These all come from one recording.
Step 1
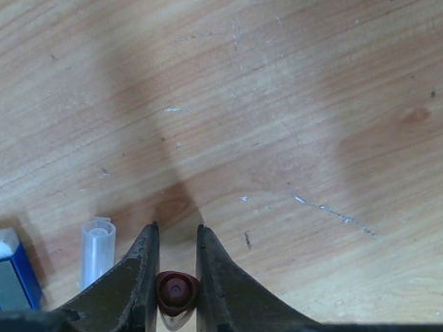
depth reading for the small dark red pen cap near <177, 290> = 0.120 meters
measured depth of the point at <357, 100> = 0.143 meters
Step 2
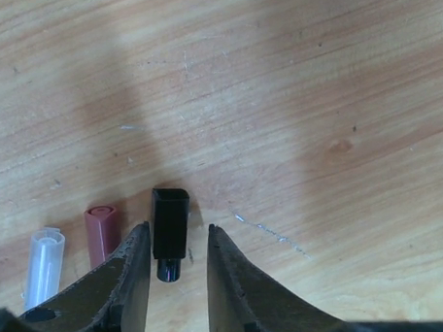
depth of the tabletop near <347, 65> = 0.159 meters
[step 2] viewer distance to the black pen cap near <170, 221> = 0.145 meters
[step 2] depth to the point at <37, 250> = 0.136 meters
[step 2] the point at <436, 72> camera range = 0.169 meters
